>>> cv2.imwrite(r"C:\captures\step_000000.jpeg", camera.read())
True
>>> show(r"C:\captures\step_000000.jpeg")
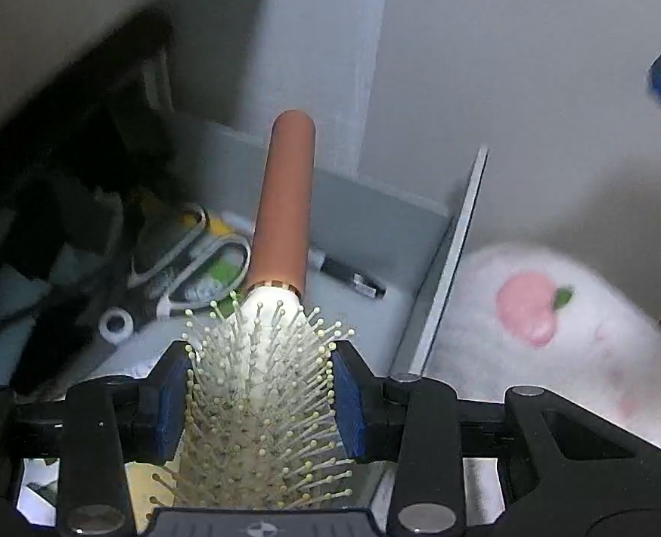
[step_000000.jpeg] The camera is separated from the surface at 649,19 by two hundred fifty-eight millimetres.
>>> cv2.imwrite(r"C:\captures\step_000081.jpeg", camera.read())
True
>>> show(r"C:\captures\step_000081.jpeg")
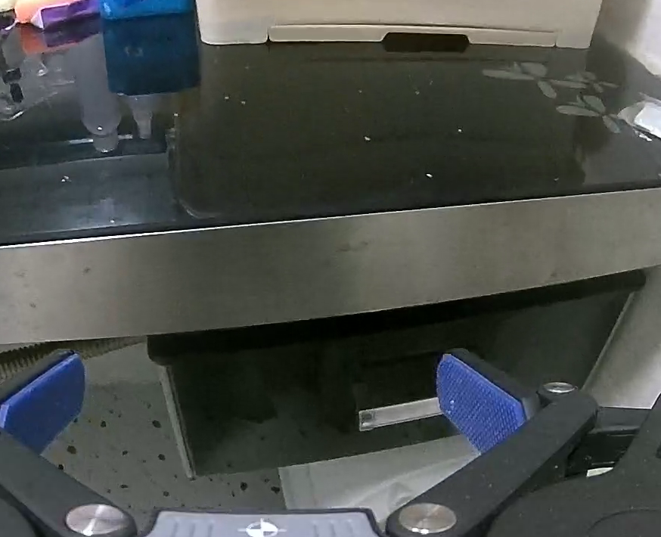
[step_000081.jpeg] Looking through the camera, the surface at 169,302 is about two hundred eighty-two millimetres away.
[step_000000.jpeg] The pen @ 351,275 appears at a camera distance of four hundred thirteen millimetres.
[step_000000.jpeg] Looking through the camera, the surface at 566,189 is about three hundred seventy millimetres away.
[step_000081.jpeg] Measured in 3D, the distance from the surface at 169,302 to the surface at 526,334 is three hundred fifty-one millimetres.
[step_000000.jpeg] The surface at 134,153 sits three hundred fifty-one millimetres from the camera.
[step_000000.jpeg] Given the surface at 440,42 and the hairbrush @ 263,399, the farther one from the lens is the surface at 440,42.
